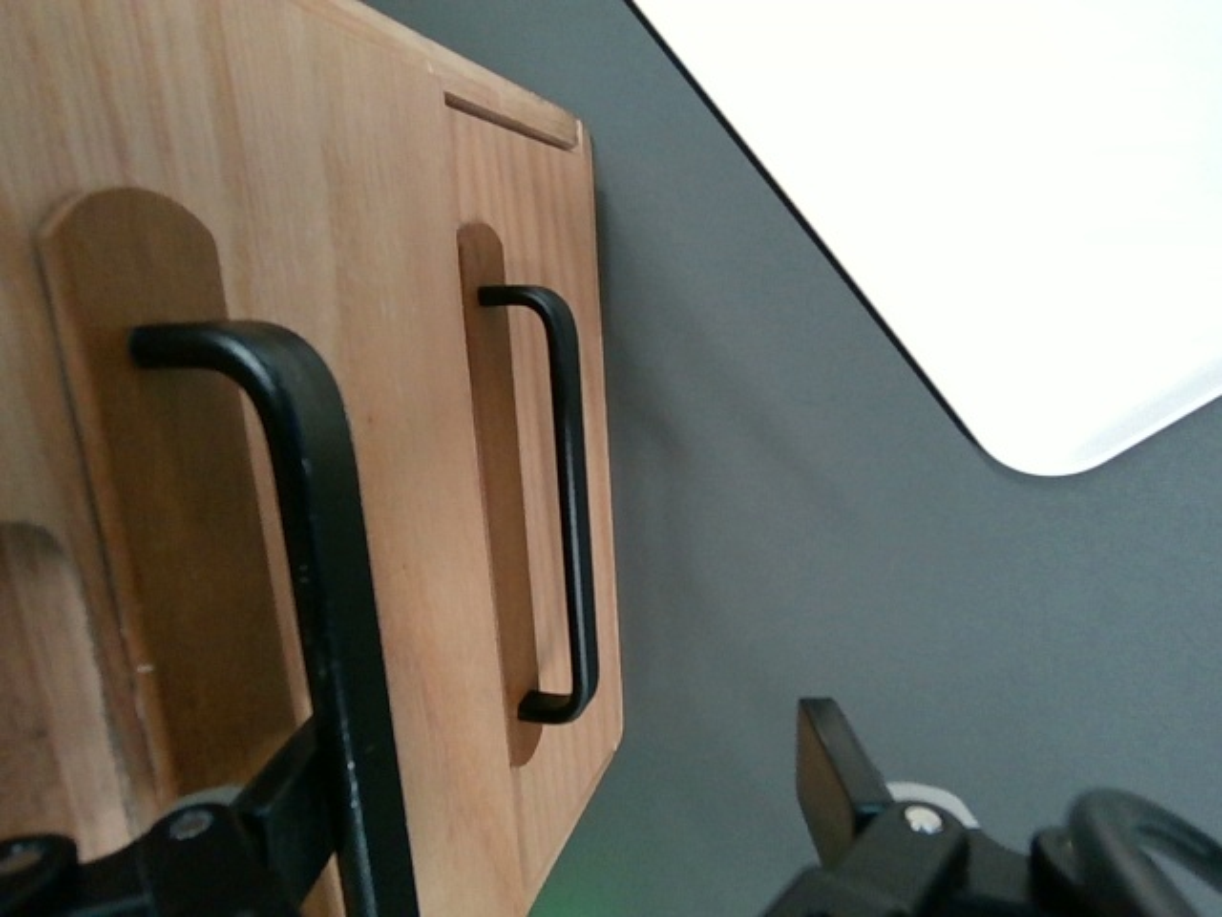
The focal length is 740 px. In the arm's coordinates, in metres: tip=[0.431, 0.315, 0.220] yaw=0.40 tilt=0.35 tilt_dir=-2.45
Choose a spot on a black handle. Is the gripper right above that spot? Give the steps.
Black handle: pixel (541, 707)
Where the gripper would land: (758, 459)
Error right in the picture ≈ -0.063 m
Error up in the picture ≈ -0.074 m
Picture right, in the arm's axes = (cos(yaw), sin(yaw)) = (cos(0.40), sin(0.40)) = (0.921, 0.389)
Picture up, in the arm's axes = (-sin(yaw), cos(yaw)) = (-0.389, 0.921)
Move = error right × picture right + error up × picture up = -0.063 × (0.921, 0.389) + (-0.074) × (-0.389, 0.921) = (-0.029, -0.093) m
New position = tip + move = (0.431, 0.315) + (-0.029, -0.093) = (0.402, 0.222) m
Distance to move = √((-0.029)² + (-0.093)²) = 0.097 m
Lined up (within 0.02 m)? 0.097 ≥ 0.02, so no
